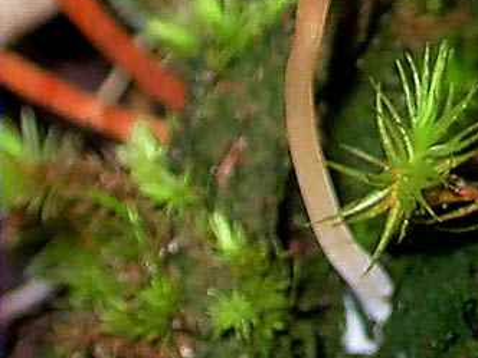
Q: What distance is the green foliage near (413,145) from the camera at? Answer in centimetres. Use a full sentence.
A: The z-distance from the camera to the green foliage near (413,145) is 10.6 centimetres.
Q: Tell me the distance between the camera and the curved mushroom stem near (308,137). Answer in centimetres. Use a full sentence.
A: From where the picture was taken, the curved mushroom stem near (308,137) is about 10.6 centimetres away.
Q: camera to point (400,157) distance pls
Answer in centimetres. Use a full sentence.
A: The distance from the camera to point (400,157) is 10.5 centimetres.
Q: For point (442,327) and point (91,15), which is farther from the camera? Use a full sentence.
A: Between point (442,327) and point (91,15), the object deeper in the scene is point (91,15).
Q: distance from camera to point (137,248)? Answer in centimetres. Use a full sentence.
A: The image puts point (137,248) at a depth of 11.9 centimetres.
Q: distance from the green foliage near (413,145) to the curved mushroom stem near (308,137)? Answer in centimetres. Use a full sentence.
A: Going straight from the green foliage near (413,145) to the curved mushroom stem near (308,137) covers 0.7 centimetres.
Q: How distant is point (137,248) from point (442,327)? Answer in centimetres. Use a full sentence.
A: The direct distance between point (442,327) and point (137,248) works out to 2.4 centimetres.
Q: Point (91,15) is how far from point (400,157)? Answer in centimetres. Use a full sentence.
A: The actual distance between point (400,157) and point (91,15) is close to 4.0 centimetres.
